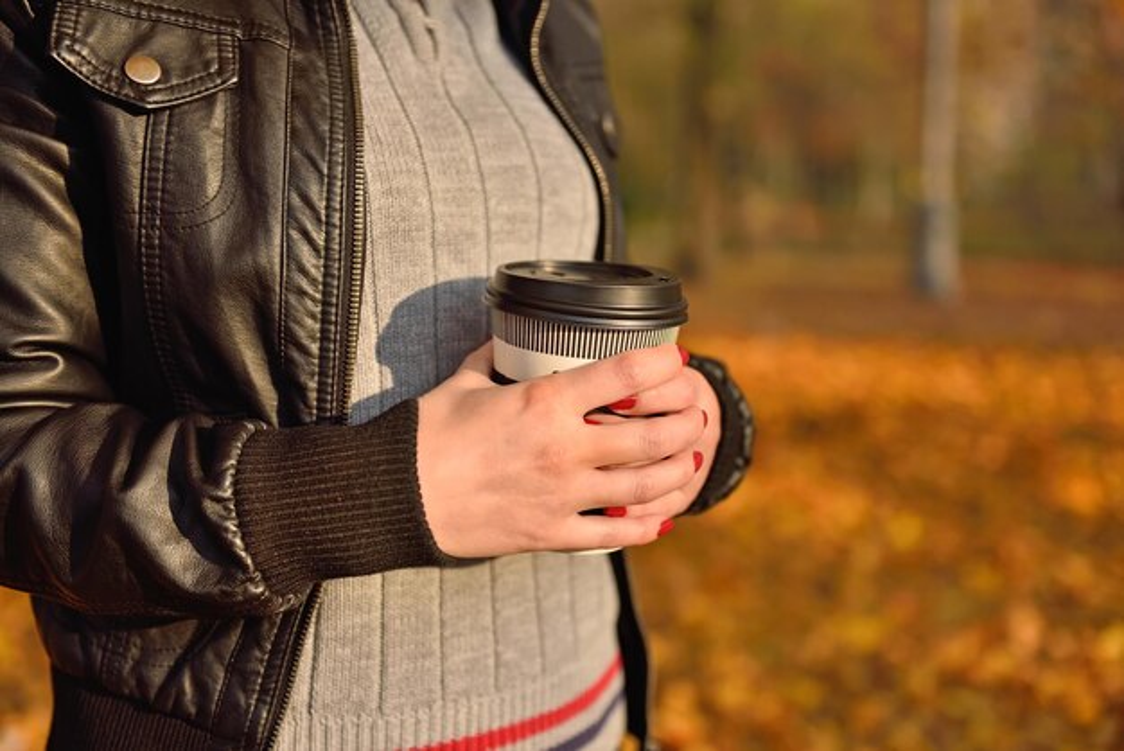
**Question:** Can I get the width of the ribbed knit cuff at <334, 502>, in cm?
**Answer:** 8.0

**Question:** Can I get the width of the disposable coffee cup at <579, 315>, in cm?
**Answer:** 8.8

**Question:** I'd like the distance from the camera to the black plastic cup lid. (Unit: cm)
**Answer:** 72.8

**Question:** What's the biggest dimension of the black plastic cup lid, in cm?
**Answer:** 9.1

